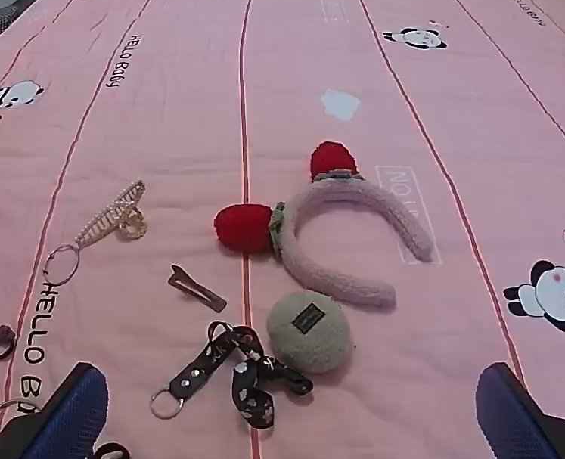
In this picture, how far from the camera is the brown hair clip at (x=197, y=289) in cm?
About 45.7 centimeters.
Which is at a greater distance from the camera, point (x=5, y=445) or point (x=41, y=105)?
Probably point (x=41, y=105).
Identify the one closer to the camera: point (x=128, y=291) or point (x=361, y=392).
It looks like point (x=361, y=392) is nearer.
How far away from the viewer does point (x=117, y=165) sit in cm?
Close to 59.0 centimeters.
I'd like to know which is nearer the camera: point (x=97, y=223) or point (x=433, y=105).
Point (x=97, y=223) sits closer.
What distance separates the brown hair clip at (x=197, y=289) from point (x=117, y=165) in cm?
approx 23.9 centimeters
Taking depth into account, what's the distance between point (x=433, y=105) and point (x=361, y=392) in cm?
Straight line: 47.3 centimeters.
